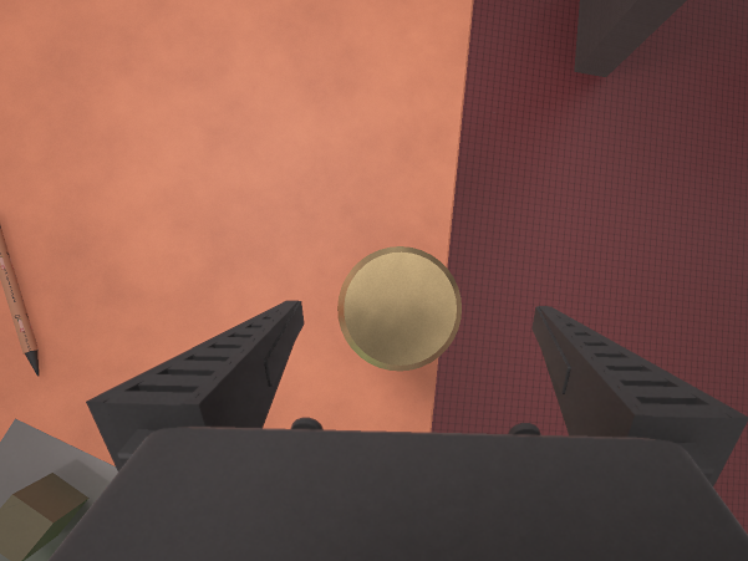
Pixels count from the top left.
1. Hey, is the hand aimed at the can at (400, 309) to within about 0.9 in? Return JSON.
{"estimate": false}
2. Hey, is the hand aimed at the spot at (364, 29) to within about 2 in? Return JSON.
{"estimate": false}
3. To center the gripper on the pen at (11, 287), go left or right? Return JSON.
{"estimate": "left"}
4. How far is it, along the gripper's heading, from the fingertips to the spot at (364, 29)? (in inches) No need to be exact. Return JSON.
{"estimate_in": 12}
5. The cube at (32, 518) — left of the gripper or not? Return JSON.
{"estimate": true}
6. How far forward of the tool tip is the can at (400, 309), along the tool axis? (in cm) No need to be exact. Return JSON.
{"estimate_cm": 9}
